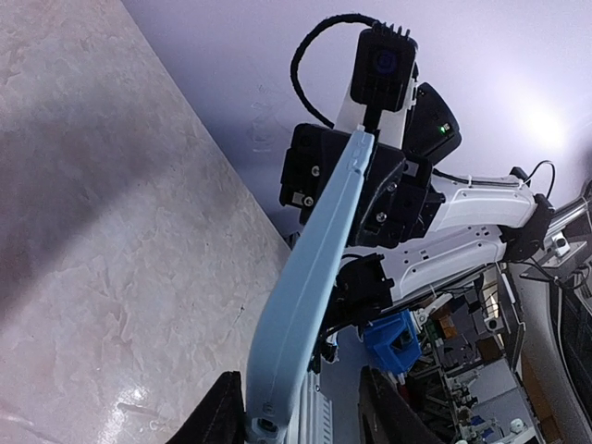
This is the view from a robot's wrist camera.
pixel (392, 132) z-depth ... 22 cm
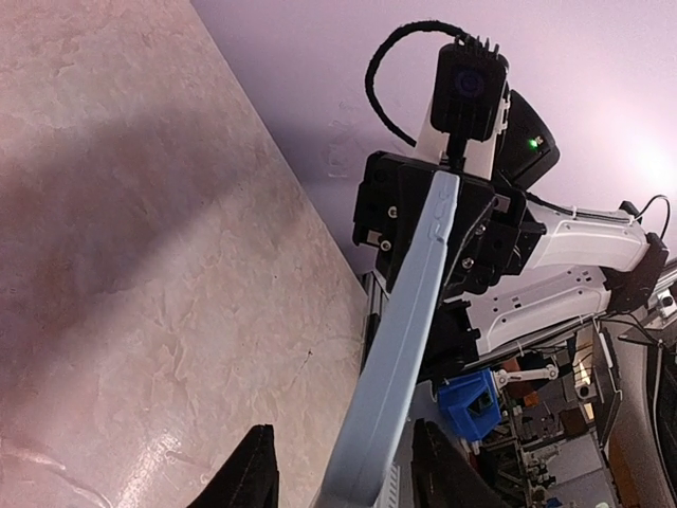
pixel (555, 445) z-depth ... 280 cm
